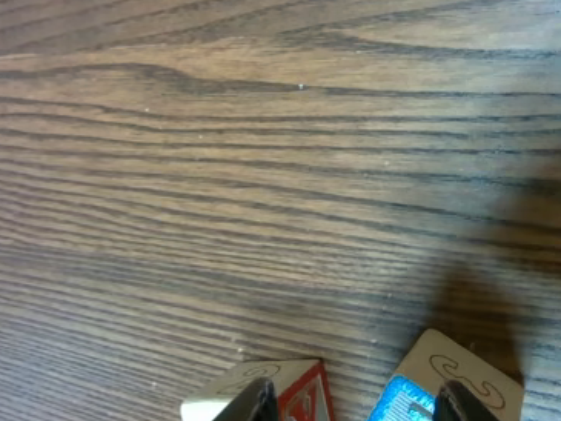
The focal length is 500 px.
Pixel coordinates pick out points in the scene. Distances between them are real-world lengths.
Between pixel x=494, y=241 and pixel x=329, y=51, how far is it? A rough figure will do. Reply in plain English.
Answer:
It's about 7 centimeters.
Who's closer to the camera, pixel x=329, y=51 or pixel x=540, y=349? Reply in plain English.
Answer:
Pixel x=540, y=349, by the look of it.
Is pixel x=251, y=392 nearer the camera than pixel x=349, y=66 is?
Answer:
Yes.
Pixel x=494, y=241 vs pixel x=182, y=74, which is nearer the lens? Reply in plain English.
Answer:
Pixel x=494, y=241, by the look of it.
How far away from the viewer does pixel x=245, y=364 sit? A rough figure will do. Reply in plain English.
Answer:
16 centimeters.
